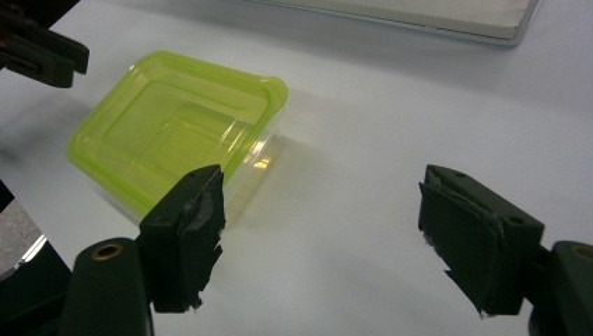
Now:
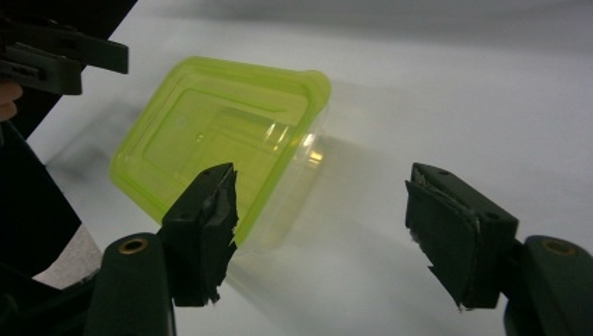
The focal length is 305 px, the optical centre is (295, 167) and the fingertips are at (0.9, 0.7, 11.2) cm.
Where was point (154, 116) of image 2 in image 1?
[117, 103]
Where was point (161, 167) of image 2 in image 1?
[123, 149]
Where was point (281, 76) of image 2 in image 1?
[245, 78]
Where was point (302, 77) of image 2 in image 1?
[264, 82]
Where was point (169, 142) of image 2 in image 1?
[133, 127]
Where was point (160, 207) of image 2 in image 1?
[121, 186]
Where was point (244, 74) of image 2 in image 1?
[210, 73]
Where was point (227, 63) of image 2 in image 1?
[195, 61]
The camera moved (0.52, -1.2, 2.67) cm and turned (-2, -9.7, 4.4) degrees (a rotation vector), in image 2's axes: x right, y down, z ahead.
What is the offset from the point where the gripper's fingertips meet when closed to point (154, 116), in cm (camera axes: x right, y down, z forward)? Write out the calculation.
Same point in image 1: (117, 103)
Lens distortion: small
Without the rotation = (117, 103) rotated by (2, 9.7, -4.4) degrees = (175, 108)
Parallax in x = 175 - 154 = 21 px
Pixels from centre = 175 - 295 = -120 px
Depth = (focal length · move right - pixels from centre · move ahead) / parallax = (305 · 0.52 - (-120) · 2.67) / 21 = (158.6 - (-320.4)) / 21 = 479 / 21 = 22.8 cm
Right of the camera = (x - centre x) · depth / focal length = (154 - 295) · 22.8 / 305 = -10.5 cm
Down from the camera = (y - centre y) · depth / focal length = (116 - 167) · 22.8 / 305 = -3.8 cm
From the fingertips = (right, down, depth) - fingertips = (-10.5, -3.8, 22.8) - (0.9, 0.7, 11.2) = (-11.4, -4.5, 11.6) cm
Between the fingers? no
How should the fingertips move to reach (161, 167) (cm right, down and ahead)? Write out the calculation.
Same point in image 1: (123, 149)
Lens distortion: small
Without the rotation = (123, 149) rotated by (2, 9.7, -4.4) degrees = (184, 150)
Parallax in x = 184 - 161 = 23 px
Pixels from centre = 184 - 295 = -111 px
Depth = (focal length · move right - pixels from centre · move ahead) / parallax = (305 · 0.52 - (-111) · 2.67) / 23 = (158.6 - (-296.37)) / 23 = 454.97 / 23 = 19.8 cm
Right of the camera = (x - centre x) · depth / focal length = (161 - 295) · 19.8 / 305 = -8.7 cm
Down from the camera = (y - centre y) · depth / focal length = (167 - 167) · 19.8 / 305 = 0.0 cm
From the fingertips = (right, down, depth) - fingertips = (-8.7, 0.0, 19.8) - (0.9, 0.7, 11.2) = (-9.6, -0.7, 8.6) cm
Between the fingers? no
